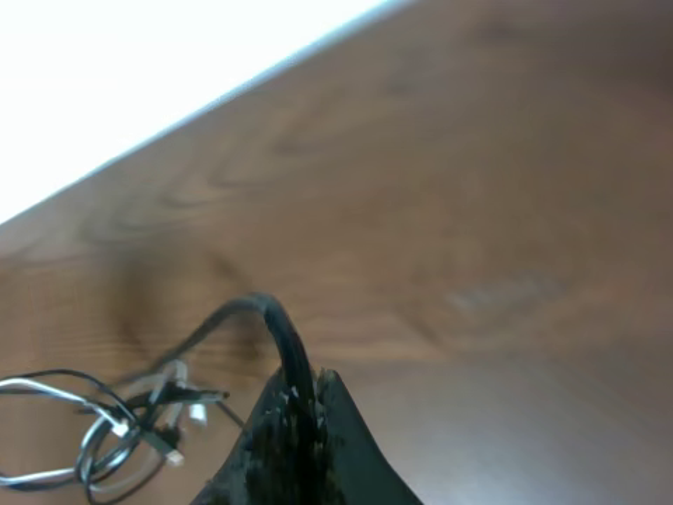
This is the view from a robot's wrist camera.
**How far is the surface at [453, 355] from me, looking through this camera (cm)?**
Approximately 37.6 cm.

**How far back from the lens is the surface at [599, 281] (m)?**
Approximately 0.337 m.

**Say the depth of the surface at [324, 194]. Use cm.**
Approximately 46.7 cm.

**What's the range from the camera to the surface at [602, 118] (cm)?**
Approximately 35.5 cm.

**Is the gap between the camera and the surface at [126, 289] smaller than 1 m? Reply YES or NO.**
YES.

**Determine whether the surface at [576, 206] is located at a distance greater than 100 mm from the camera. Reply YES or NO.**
YES.

